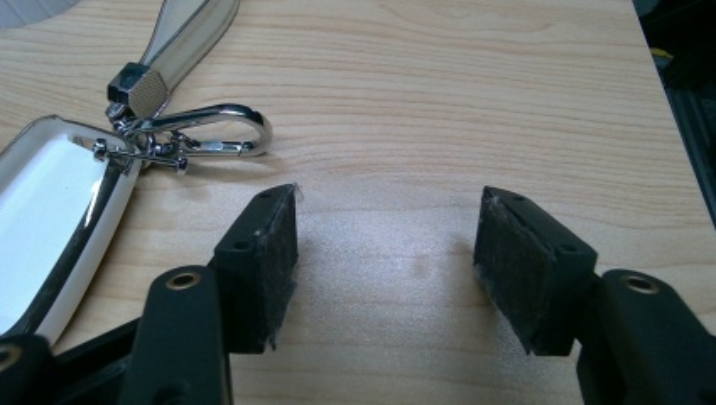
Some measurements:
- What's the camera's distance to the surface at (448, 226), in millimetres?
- approx. 116 millimetres
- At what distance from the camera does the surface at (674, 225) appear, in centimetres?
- approx. 11.6 centimetres
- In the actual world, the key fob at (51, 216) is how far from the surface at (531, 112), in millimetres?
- approx. 162 millimetres
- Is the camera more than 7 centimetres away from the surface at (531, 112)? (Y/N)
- Y
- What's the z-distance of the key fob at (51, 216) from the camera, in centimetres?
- approx. 10.3 centimetres
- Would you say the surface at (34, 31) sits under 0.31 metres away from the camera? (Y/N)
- Y
